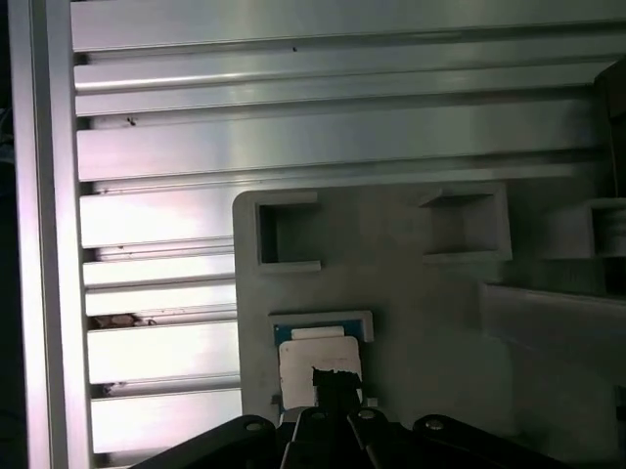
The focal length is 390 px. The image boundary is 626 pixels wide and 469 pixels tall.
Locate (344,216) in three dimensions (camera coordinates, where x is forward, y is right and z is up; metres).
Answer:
(0.224, 0.019, 0.014)

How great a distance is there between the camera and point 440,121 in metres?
0.235

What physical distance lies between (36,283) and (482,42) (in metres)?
0.305

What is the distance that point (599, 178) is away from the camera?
0.761ft

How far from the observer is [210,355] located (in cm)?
22.5

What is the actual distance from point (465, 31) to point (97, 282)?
27.0 centimetres

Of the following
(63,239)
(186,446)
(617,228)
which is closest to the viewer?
(186,446)

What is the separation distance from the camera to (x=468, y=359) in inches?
8.76

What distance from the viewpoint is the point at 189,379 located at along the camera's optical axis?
225mm

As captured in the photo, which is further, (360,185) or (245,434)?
(360,185)

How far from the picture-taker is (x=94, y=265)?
0.227 m

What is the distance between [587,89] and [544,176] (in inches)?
2.48

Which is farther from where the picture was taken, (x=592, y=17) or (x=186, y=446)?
(x=592, y=17)

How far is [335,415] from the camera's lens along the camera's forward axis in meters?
0.116

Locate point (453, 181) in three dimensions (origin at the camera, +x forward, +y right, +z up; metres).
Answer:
(0.231, 0.085, 0.035)

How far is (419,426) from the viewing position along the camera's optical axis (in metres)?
0.110

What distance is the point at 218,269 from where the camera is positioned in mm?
227

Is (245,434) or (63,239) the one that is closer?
(245,434)

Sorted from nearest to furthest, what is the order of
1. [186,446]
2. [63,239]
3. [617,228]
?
[186,446]
[617,228]
[63,239]

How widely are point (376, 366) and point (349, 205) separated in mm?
94

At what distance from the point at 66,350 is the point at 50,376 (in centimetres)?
1.7

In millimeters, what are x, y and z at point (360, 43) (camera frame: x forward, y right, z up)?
(237, 30, 121)

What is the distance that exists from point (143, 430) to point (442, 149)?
243 millimetres
